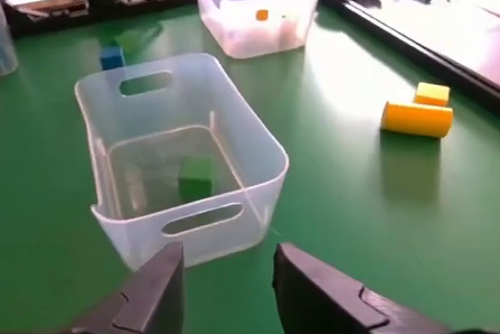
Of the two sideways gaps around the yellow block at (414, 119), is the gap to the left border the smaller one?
No

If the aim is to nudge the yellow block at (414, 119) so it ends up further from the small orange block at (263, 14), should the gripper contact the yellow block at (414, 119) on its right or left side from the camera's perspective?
Left

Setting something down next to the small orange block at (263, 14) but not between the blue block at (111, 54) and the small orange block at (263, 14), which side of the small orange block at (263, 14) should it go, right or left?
Right

